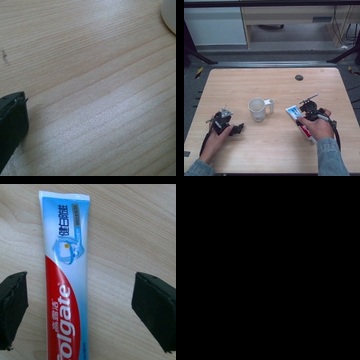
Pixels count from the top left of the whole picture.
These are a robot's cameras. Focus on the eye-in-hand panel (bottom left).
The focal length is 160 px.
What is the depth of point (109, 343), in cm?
17.0
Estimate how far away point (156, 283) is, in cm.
8.2
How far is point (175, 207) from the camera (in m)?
0.199
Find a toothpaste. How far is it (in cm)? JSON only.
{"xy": [66, 274], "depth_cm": 14.9}
